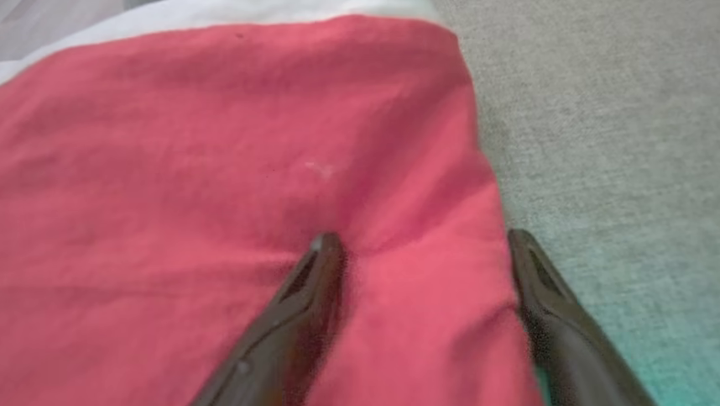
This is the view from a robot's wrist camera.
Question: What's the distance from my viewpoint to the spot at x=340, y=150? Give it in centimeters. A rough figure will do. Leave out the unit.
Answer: 10

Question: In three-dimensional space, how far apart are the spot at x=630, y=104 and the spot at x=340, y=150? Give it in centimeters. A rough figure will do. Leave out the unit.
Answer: 9

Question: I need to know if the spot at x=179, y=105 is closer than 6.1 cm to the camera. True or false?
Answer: False.

